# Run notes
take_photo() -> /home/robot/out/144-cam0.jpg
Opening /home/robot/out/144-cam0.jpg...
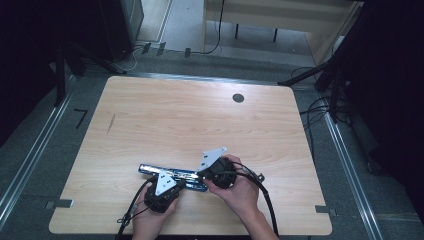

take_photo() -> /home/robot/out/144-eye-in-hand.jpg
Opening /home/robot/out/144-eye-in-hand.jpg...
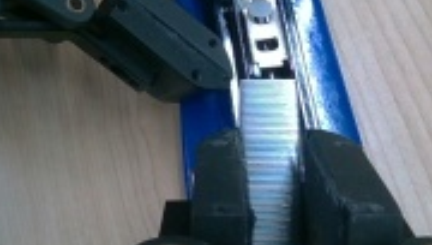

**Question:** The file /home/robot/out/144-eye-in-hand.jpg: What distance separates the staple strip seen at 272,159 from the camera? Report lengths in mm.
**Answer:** Approximately 94 millimeters.

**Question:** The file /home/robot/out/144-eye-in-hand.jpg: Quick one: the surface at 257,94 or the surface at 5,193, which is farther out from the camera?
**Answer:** My answer is the surface at 5,193.

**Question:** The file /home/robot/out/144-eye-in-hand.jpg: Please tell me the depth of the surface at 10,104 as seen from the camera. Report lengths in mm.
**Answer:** 180 millimeters, roughly.

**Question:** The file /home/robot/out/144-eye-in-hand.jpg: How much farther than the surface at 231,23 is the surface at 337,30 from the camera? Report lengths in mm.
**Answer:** About 28 millimeters.

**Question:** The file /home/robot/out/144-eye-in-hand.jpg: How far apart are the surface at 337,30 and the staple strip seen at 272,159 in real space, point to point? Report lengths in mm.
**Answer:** Around 109 millimeters, point to point.

